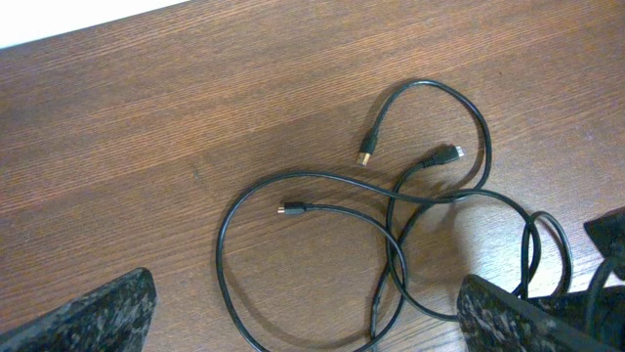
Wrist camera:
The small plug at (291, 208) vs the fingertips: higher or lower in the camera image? higher
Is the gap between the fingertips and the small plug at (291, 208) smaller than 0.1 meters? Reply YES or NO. NO
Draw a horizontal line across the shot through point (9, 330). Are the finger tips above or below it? above
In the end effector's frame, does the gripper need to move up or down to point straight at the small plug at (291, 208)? down
